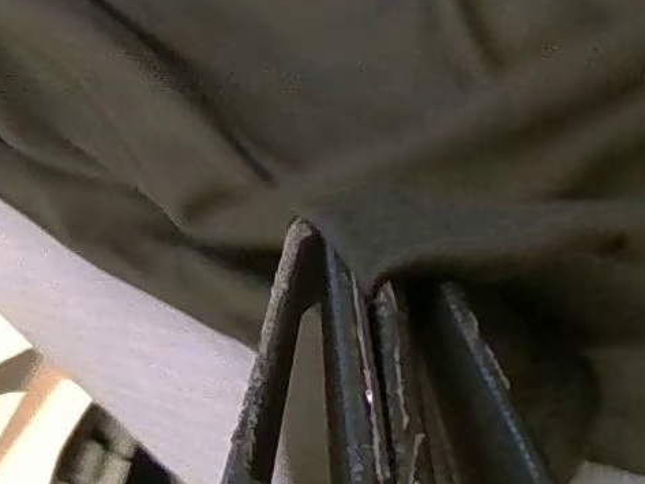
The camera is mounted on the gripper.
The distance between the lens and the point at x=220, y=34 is 10.6 in.
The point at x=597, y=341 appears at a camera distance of 7.9 in.
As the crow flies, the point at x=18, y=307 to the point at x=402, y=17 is 8.2 in.
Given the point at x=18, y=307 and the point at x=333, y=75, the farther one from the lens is the point at x=18, y=307.
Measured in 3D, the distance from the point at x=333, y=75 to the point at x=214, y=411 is 4.8 in.
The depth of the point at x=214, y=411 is 11.8 in.
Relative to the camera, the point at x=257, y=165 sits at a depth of 10.2 in.
